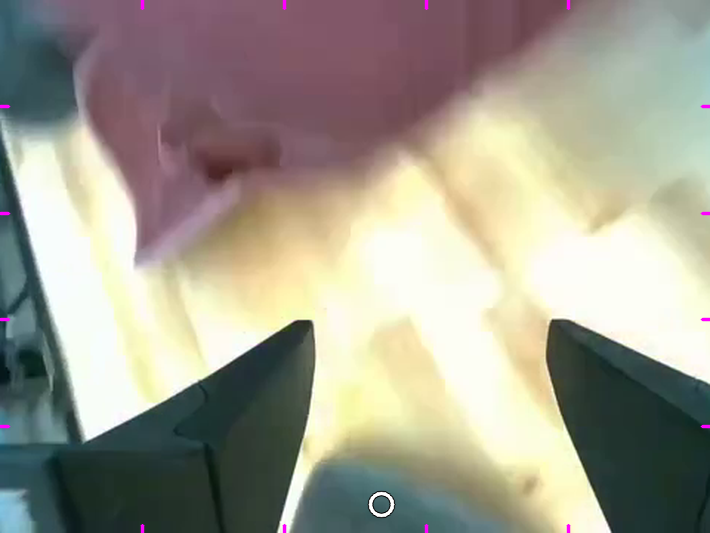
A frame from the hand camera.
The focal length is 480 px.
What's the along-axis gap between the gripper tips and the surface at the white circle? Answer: 3 inches
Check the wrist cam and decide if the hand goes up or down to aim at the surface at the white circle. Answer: down
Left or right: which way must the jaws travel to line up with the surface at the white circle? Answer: left
